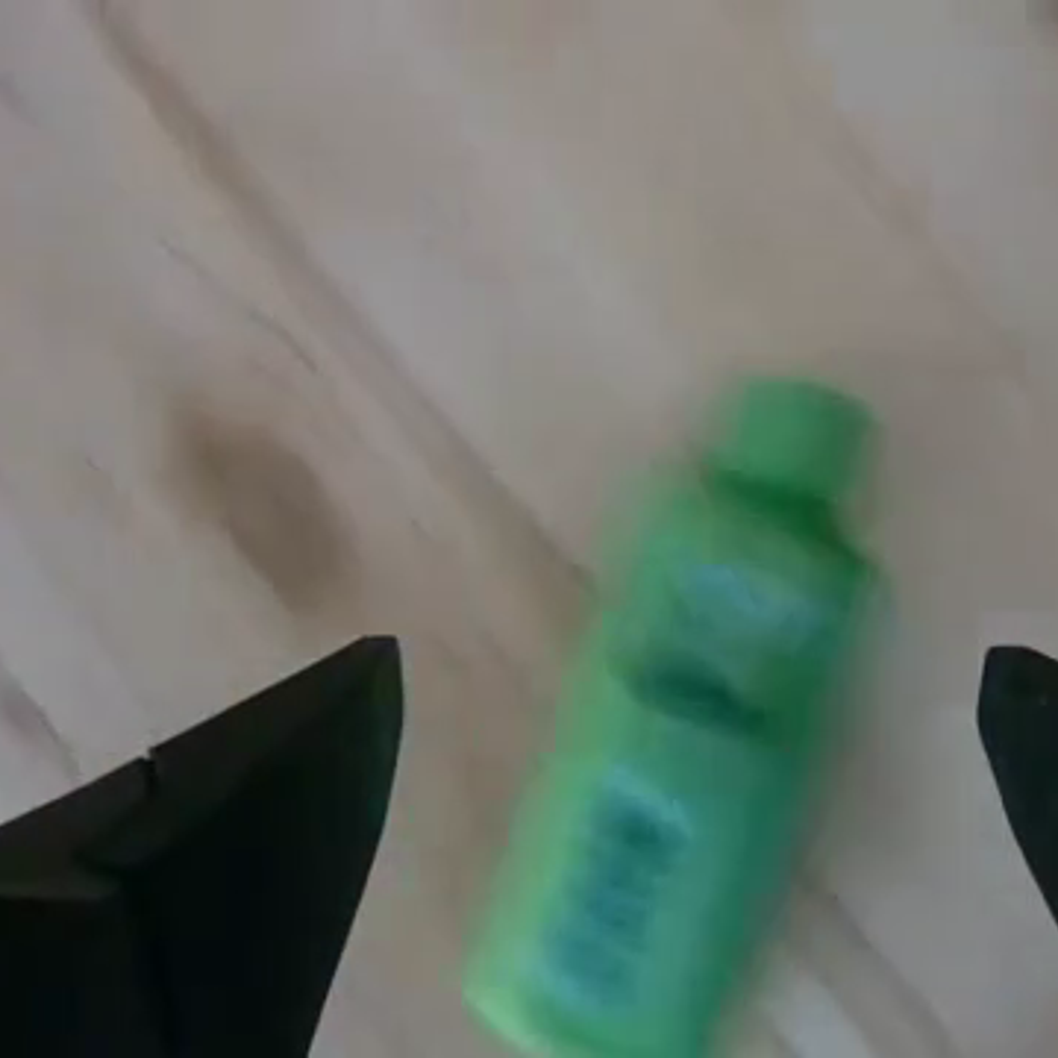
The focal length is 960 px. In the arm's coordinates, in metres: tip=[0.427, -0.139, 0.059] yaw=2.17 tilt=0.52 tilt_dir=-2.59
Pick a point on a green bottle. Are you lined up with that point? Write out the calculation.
Green bottle: at (645, 868)
Going straight down, the gripper lands at: (681, 702)
Error right in the image ≈ -0.005 m
Error up in the image ≈ -0.022 m
Image right, in the arm's axes = (cos(yaw), sin(yaw)) = (cos(2.17), sin(2.17)) = (-0.564, 0.826)
Image up, in the arm's axes = (-sin(yaw), cos(yaw)) = (-0.826, -0.564)
Move = error right × image right + error up × image up = -0.005 × (-0.564, 0.826) + (-0.022) × (-0.826, -0.564) = (0.021, 0.008) m
New position = tip + move = (0.427, -0.139) + (0.021, 0.008) = (0.448, -0.131) m
Length of the move = √(0.021² + 0.008²) = 0.022 m
Lined up (within 0.02 m)? 0.022 ≥ 0.02, so no
